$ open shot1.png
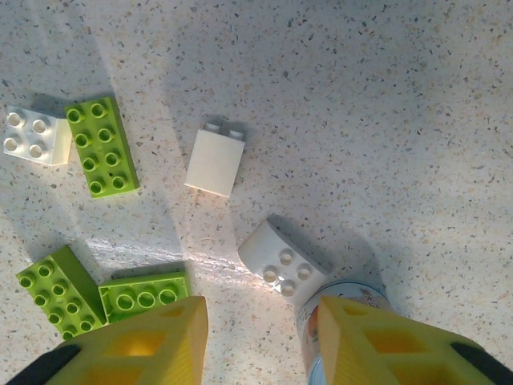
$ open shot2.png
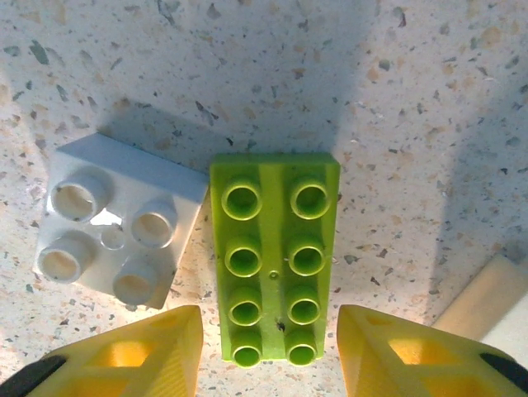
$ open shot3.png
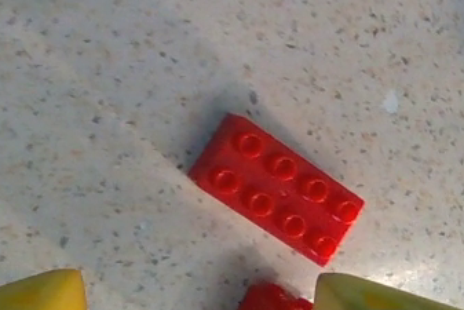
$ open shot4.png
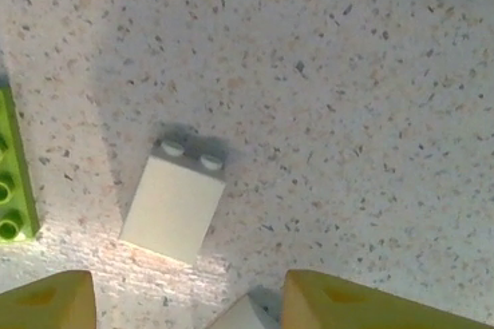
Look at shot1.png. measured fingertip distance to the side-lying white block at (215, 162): 13 cm
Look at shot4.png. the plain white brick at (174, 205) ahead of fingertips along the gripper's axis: 10 cm
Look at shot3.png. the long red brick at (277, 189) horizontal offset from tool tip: 3 cm to the right
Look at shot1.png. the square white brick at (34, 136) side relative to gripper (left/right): left
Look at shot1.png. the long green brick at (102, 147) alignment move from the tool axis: 11 cm to the left, 1 cm up
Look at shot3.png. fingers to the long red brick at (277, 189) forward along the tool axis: 10 cm
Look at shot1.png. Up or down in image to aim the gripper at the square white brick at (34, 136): up
